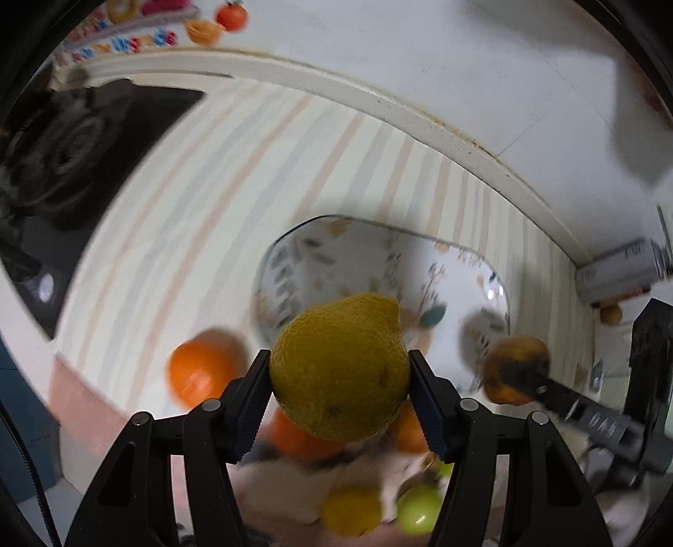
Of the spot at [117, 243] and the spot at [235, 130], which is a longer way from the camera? That's the spot at [235, 130].
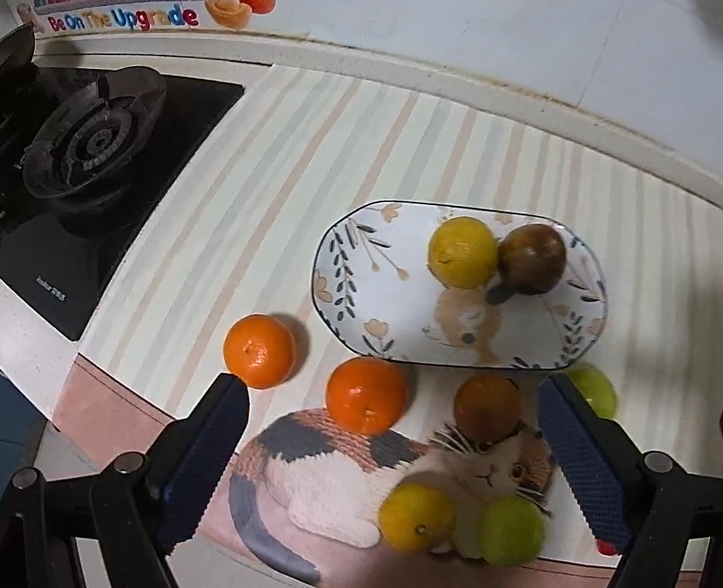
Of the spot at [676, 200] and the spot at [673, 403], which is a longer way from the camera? That's the spot at [676, 200].
